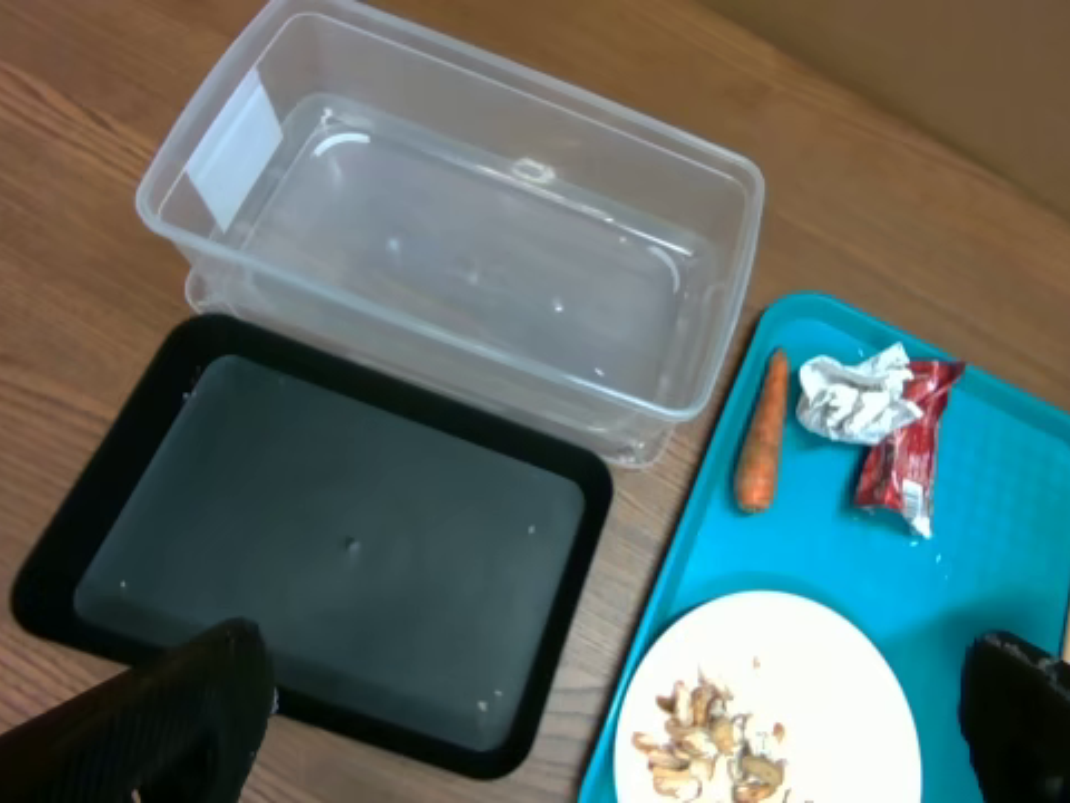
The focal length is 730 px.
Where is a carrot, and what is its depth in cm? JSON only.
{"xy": [759, 460], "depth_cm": 47.4}
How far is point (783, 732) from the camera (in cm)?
43.6
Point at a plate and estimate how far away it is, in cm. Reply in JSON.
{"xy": [767, 643], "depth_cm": 45.3}
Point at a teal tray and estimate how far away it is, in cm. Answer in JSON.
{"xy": [961, 583], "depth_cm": 50.3}
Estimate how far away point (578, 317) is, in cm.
50.5
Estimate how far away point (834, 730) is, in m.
0.44
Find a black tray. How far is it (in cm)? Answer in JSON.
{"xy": [308, 500], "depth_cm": 42.5}
